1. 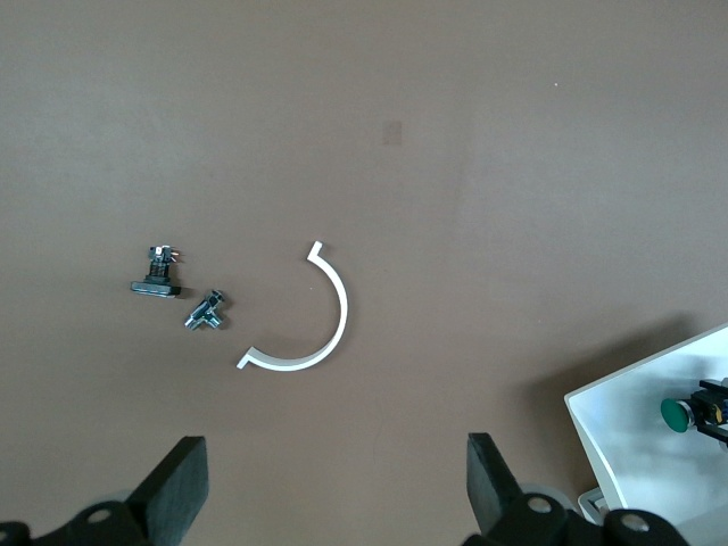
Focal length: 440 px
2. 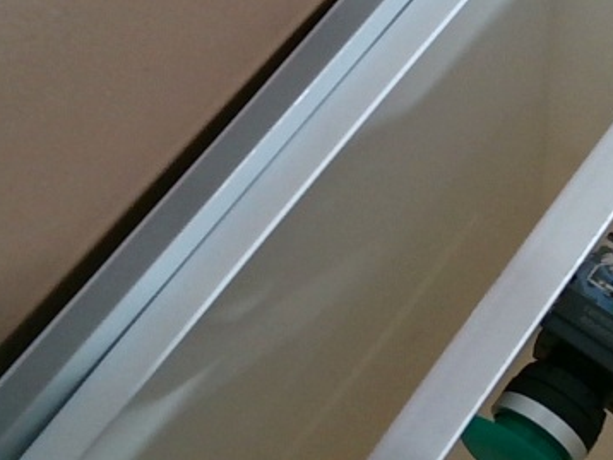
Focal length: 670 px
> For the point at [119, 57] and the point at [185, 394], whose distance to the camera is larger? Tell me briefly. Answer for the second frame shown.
It would be the point at [185, 394].
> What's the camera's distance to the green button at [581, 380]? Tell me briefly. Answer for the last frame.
Around 8.4 inches.
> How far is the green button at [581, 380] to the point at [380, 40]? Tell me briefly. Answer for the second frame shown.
Straight line: 5.1 inches.
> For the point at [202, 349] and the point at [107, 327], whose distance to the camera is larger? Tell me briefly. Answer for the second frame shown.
the point at [202, 349]
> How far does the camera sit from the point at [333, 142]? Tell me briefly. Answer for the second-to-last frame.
Roughly 22.0 inches.
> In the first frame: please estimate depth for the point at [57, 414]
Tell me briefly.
Approximately 23.7 inches.
